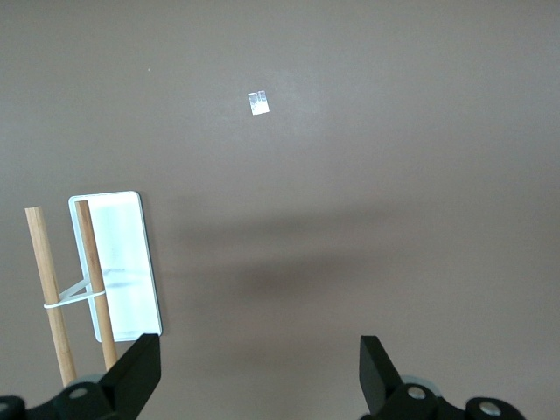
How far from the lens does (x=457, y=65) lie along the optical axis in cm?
47.2

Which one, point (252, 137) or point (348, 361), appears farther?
point (348, 361)

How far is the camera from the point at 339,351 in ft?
1.804

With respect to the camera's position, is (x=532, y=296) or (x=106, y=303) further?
(x=532, y=296)

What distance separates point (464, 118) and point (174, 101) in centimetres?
41.7

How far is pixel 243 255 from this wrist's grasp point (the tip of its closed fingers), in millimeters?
362

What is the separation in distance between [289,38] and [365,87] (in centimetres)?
12.5

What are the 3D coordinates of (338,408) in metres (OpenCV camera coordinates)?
(0.094, 0.328, 0.569)

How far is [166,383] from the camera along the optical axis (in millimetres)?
563

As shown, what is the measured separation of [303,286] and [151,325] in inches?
9.87

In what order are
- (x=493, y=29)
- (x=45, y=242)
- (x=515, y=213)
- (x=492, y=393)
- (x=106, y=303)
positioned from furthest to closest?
(x=492, y=393), (x=515, y=213), (x=493, y=29), (x=106, y=303), (x=45, y=242)

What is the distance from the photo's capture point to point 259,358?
0.553 metres

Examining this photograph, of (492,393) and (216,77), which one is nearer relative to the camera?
(216,77)

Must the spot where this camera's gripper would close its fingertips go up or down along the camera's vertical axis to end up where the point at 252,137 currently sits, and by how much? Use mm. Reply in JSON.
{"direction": "up", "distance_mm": 172}

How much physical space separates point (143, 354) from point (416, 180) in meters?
0.460

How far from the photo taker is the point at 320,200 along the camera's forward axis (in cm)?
50.7

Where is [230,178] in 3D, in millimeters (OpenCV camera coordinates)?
(-77, -52, 502)

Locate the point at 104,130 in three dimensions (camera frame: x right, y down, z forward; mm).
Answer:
(-260, -121, 491)

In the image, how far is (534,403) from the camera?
0.564m

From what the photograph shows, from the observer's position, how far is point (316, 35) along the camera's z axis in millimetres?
466

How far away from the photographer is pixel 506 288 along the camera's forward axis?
0.529 metres

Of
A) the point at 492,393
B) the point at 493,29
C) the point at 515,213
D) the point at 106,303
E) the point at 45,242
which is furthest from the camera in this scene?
the point at 492,393

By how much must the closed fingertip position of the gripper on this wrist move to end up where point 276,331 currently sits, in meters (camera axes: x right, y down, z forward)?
(0.001, 0.127, 0.380)

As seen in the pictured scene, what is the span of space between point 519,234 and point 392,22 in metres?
0.367

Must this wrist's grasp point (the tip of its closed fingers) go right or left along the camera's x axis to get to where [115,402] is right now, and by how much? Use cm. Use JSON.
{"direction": "left", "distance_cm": 4.5}

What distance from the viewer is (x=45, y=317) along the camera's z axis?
1.782 feet

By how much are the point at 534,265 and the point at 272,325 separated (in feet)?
1.375
